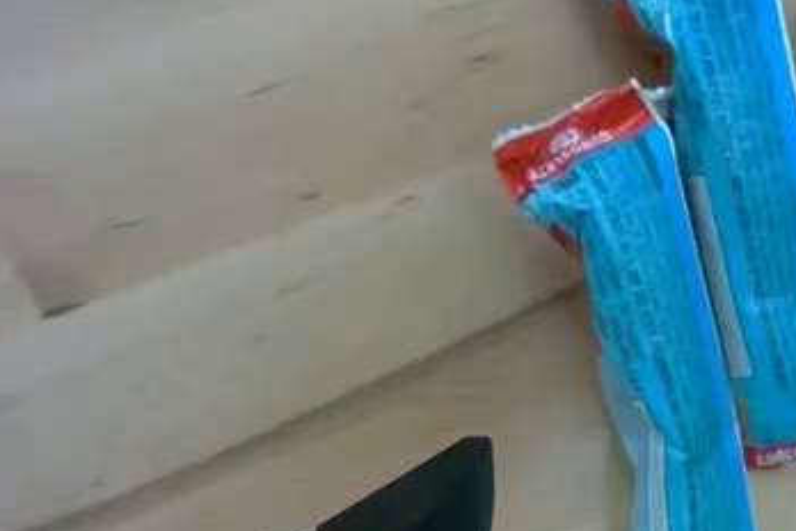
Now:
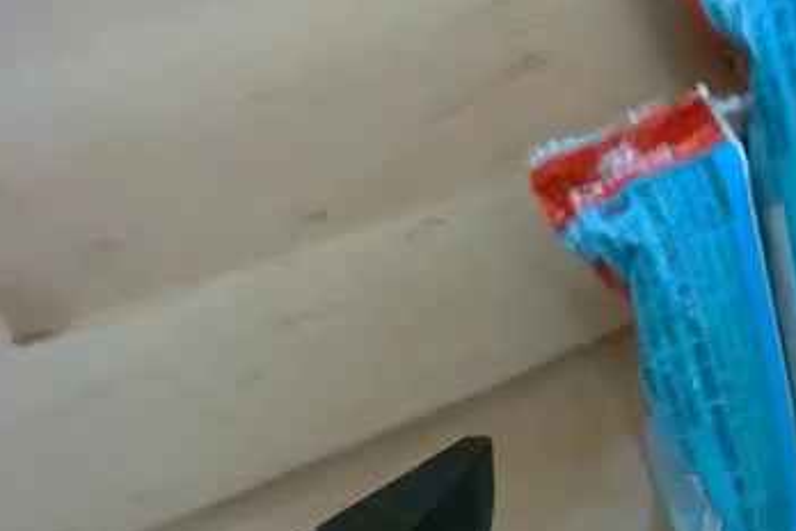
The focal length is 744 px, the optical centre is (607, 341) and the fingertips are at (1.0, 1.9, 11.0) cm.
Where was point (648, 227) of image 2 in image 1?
[594, 196]
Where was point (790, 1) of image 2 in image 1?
[703, 6]
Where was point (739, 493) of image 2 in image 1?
[676, 411]
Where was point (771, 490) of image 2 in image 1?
[704, 412]
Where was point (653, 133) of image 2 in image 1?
[594, 118]
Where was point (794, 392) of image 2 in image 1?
[720, 331]
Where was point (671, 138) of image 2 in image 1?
[609, 122]
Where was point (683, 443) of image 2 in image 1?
[629, 374]
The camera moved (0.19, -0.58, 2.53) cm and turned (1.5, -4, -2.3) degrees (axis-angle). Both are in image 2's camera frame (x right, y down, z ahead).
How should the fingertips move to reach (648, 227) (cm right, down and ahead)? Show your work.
In image 1: (594, 196)
Lens distortion: small
With the camera's turn undone = (594, 196) rotated by (-1.5, 4, 2.3) degrees = (651, 217)
Parallax in y = 217 - 227 = -10 px
Pixels from centre = 217 - 341 = -124 px
Depth = (focal length × move down - pixels from centre × move ahead) / parallax = (744 × (-0.58) - (-124) × 2.53) / (-10) = (-431.52 - (-313.72)) / (-10) = -117.8 / (-10) = 11.8 cm
Right of the camera = (x - centre x) × depth / focal length = (648 - 607) × 11.8 / 744 = 0.7 cm
Down from the camera = (y - centre y) × depth / focal length = (227 - 341) × 11.8 / 744 = -1.8 cm
Offset = (right, down, depth) - fingertips = (0.7, -1.8, 11.8) - (1.0, 1.9, 11.0) = (-0.3, -3.7, 0.8) cm
Would closing now pinch that exact spot? no
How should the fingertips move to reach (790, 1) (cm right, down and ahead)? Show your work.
In image 1: (703, 6)
Lens distortion: small
With the camera's turn undone = (703, 6) rotated by (-1.5, 4, 2.3) degrees = (768, 30)
Parallax in y = 30 - 1 = 29 px
Pixels from centre = 30 - 341 = -311 px
Depth = (focal length × move down - pixels from centre × move ahead) / parallax = (744 × (-0.58) - (-311) × 2.53) / 29 = (-431.52 - (-786.83)) / 29 = 355.31 / 29 = 12.3 cm
Right of the camera = (x - centre x) × depth / focal length = (790 - 607) × 12.3 / 744 = 3.0 cm
Down from the camera = (y - centre y) × depth / focal length = (1 - 341) × 12.3 / 744 = -5.6 cm
Offset = (right, down, depth) - fingertips = (3.0, -5.6, 12.3) - (1.0, 1.9, 11.0) = (2.0, -7.5, 1.3) cm
Would closing now pinch that exact spot? no
